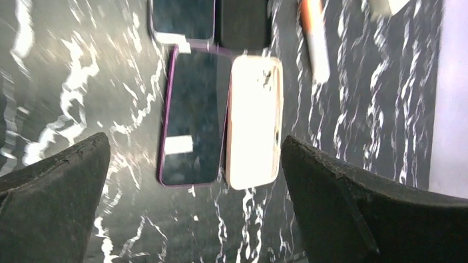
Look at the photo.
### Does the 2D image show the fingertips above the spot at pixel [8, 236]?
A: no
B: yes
B

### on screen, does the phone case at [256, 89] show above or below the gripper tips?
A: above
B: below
A

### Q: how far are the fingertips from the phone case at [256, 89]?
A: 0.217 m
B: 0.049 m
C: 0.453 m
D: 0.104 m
A

